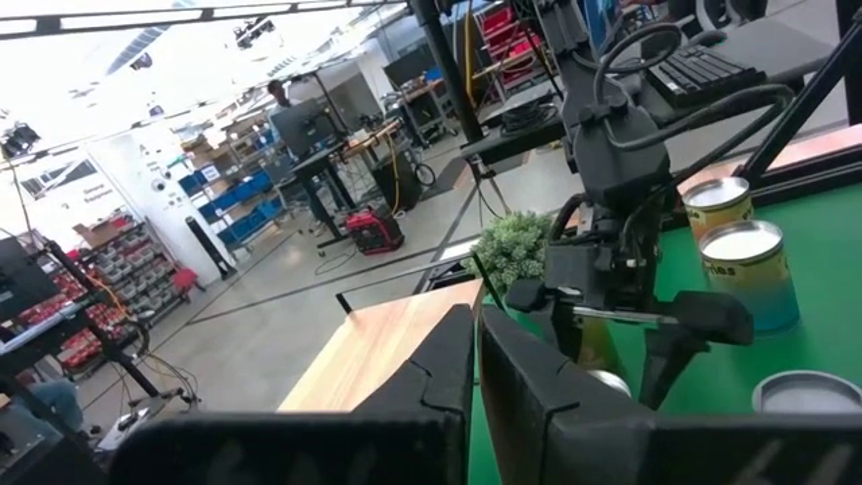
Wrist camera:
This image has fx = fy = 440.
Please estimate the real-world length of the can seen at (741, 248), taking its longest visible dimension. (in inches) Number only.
4.4
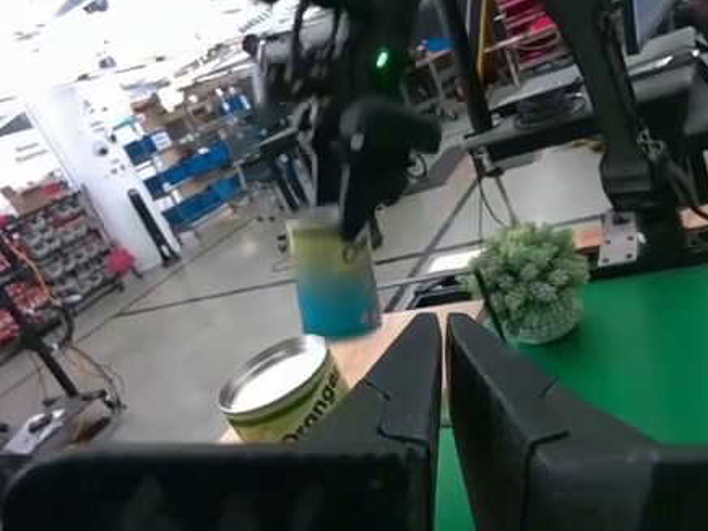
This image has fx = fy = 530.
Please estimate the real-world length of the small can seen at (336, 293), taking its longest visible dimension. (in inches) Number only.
4.3
